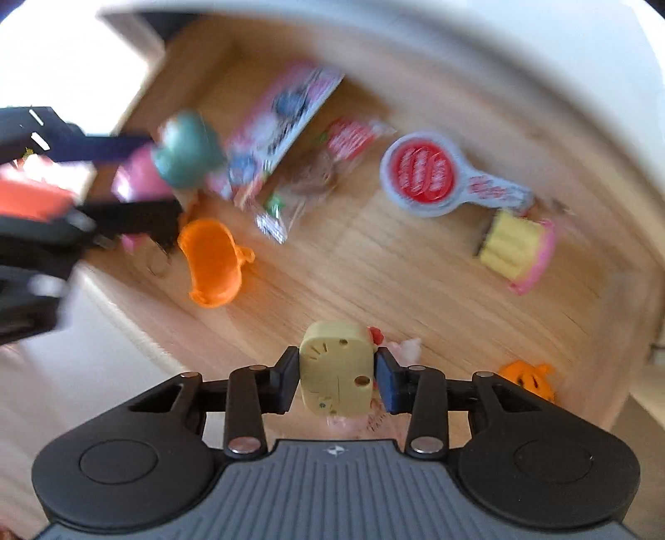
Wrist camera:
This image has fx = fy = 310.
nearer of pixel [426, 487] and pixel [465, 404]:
Pixel [426, 487]
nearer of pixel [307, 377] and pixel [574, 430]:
Pixel [574, 430]
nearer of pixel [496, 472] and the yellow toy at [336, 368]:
Pixel [496, 472]
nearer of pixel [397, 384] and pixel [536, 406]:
Pixel [536, 406]
